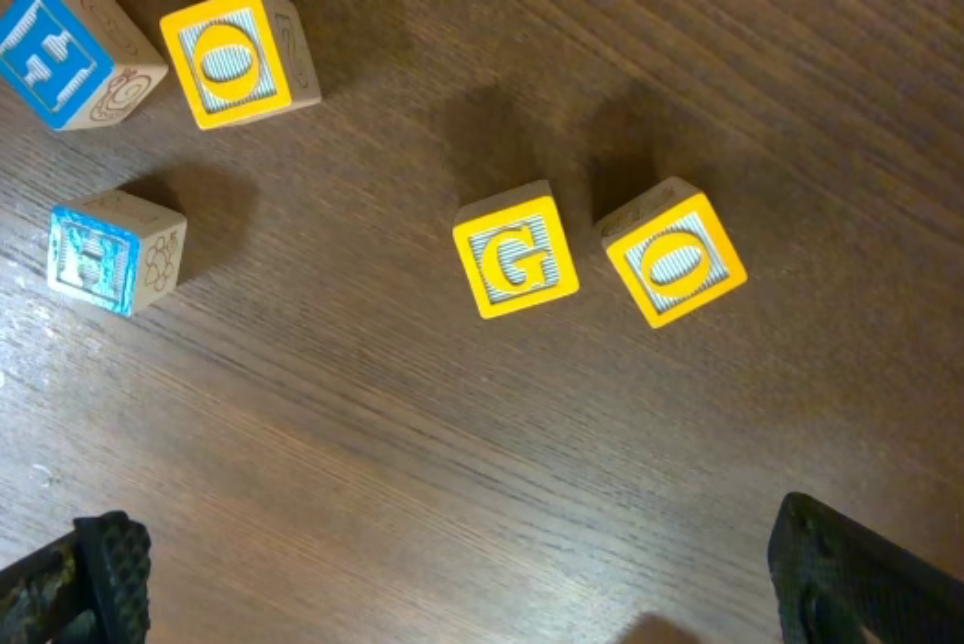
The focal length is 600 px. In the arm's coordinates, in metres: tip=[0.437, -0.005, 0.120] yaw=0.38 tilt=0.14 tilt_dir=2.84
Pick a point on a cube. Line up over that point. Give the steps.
Cube: at (510, 239)
Where the gripper would land: (478, 299)
Error right in the image ≈ 0.009 m
Error up in the image ≈ 0.029 m
Image right, in the arm's axes = (cos(yaw), sin(yaw)) = (cos(0.38), sin(0.38)) = (0.929, 0.371)
Image up, in the arm's axes = (-sin(yaw), cos(yaw)) = (-0.371, 0.929)
Move = error right * image right + error up * image up = 0.009 * (0.929, 0.371) + 0.029 * (-0.371, 0.929) = (-0.002, 0.030) m
Goal = tip + move = (0.437, -0.005) + (-0.002, 0.030) = (0.435, 0.025) m
Length of the move = sqrt((-0.002)^2 + 0.030^2) = 0.030 m
Already lined up (within 0.02 m)? 0.030 >= 0.02, so no
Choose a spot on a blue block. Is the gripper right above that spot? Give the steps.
Blue block: at (92, 272)
Where the gripper would land: (478, 299)
Error right in the image ≈ -0.124 m
Error up in the image ≈ 0.013 m
Image right, in the arm's axes = (cos(yaw), sin(yaw)) = (cos(0.38), sin(0.38)) = (0.929, 0.371)
Image up, in the arm's axes = (-sin(yaw), cos(yaw)) = (-0.371, 0.929)
Move = error right * image right + error up * image up = -0.124 * (0.929, 0.371) + 0.013 * (-0.371, 0.929) = (-0.120, -0.034) m
Goal = tip + move = (0.437, -0.005) + (-0.120, -0.034) = (0.317, -0.039) m
Length of the move = sqrt((-0.120)^2 + (-0.034)^2) = 0.125 m
Lined up (within 0.02 m)? 0.125 >= 0.02, so no
